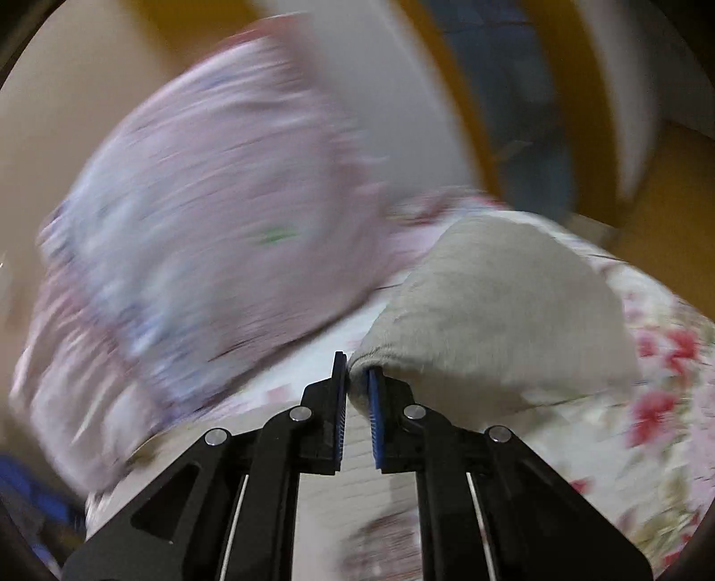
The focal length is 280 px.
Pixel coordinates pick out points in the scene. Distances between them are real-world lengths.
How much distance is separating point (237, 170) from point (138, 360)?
302 mm

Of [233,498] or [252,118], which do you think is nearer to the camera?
[233,498]

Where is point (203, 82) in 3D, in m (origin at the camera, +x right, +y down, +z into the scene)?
(-0.174, -0.237, 0.208)

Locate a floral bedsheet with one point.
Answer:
(648,425)

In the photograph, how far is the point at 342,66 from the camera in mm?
344

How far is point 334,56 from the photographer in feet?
1.088

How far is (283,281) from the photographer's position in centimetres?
30.3

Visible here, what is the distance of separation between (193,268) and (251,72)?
242mm

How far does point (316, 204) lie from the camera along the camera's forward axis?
0.962 ft

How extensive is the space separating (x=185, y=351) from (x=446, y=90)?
0.632 metres

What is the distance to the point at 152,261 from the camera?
24.7cm

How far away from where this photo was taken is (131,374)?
300 millimetres

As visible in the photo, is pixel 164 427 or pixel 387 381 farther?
pixel 164 427

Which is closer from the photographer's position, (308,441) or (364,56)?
(308,441)

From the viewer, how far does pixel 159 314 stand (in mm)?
270

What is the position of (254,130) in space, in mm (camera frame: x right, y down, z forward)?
(-108, -170, 242)

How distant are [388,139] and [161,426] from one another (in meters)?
0.602

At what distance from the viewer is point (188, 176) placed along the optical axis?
232 millimetres
